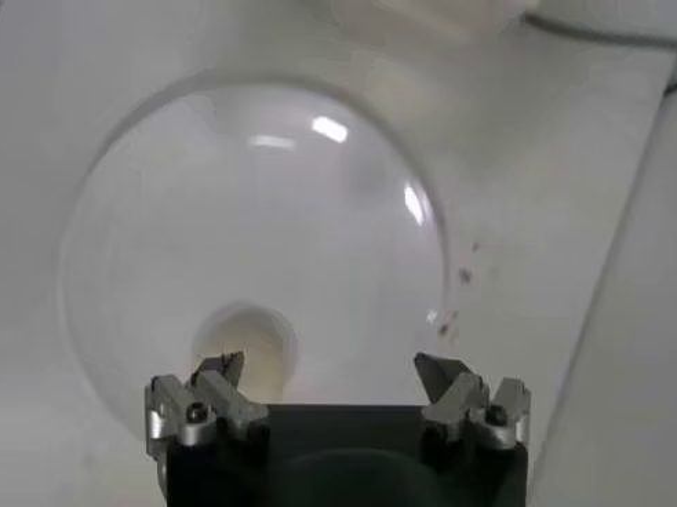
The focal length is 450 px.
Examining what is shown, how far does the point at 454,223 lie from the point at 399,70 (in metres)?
0.15

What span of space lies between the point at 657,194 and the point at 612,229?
0.169ft

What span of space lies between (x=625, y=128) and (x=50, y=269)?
56.8 cm

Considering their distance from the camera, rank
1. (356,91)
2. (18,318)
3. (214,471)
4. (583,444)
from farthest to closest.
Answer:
(583,444), (356,91), (18,318), (214,471)

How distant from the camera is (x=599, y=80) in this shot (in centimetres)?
48.0

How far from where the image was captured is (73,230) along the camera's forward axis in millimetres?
338

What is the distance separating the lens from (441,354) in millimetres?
447

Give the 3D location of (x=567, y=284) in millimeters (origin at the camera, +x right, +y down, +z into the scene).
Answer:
(237, 32, 482)

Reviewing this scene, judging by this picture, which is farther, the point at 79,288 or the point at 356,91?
the point at 356,91

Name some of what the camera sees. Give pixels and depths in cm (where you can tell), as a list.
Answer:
- cable (636,42)
- white plate (279,207): 38.9 cm

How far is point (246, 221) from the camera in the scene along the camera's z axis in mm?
382

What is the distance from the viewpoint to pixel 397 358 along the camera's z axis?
42.5cm

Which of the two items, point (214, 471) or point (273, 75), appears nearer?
point (214, 471)

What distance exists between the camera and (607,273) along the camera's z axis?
1.617 ft

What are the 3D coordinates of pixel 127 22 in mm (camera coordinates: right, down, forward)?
(-170, -186, 352)

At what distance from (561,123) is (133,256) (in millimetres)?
430

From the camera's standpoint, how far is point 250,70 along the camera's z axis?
38.2 centimetres

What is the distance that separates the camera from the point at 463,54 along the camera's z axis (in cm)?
43.7
